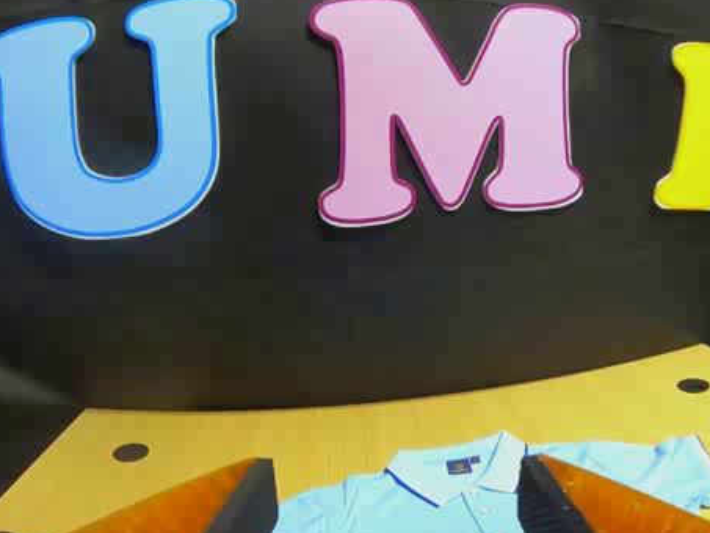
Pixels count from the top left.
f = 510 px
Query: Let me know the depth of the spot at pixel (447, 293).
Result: 67.1 centimeters.
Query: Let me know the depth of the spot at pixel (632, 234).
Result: 66.5 centimeters.
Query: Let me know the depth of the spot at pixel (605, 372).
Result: 74.6 centimeters.
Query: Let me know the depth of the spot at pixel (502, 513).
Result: 44.2 centimeters.
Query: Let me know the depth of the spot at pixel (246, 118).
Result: 56.7 centimeters.
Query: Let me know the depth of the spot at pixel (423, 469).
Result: 54.8 centimeters.
